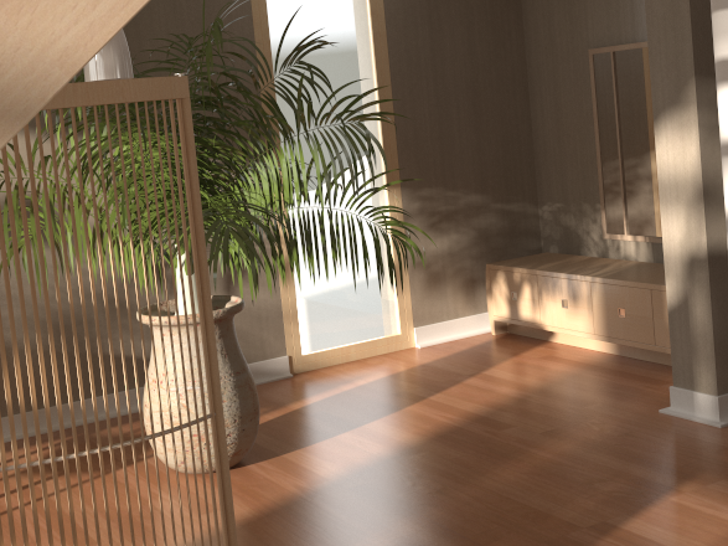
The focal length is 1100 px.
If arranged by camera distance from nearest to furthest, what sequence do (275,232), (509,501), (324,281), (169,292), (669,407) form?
1. (509,501)
2. (275,232)
3. (669,407)
4. (169,292)
5. (324,281)

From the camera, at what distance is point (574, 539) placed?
3.86 metres

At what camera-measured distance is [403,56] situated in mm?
6744

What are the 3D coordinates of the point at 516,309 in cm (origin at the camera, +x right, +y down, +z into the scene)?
(93, 22, 686)

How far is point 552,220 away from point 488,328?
83 centimetres

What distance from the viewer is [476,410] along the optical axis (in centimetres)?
548

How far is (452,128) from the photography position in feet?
22.9

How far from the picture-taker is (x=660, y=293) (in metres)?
5.82

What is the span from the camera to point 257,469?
4.86m

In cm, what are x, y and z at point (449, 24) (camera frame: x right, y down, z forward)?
(54, -157, 690)

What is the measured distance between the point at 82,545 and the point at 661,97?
10.1 ft

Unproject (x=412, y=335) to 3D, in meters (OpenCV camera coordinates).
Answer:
(0.30, 0.39, 6.94)

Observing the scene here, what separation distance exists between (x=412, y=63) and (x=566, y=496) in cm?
334

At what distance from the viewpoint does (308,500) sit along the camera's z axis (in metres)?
4.43

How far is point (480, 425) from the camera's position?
5234mm

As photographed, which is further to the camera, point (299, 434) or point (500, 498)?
point (299, 434)

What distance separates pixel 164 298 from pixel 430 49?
2.31 metres

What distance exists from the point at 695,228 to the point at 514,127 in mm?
2503

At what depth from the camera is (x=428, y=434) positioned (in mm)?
5150

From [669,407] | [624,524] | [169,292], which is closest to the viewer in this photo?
[624,524]

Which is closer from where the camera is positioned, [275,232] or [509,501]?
[509,501]

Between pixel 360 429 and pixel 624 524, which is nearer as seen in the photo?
pixel 624 524

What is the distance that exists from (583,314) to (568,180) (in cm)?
112
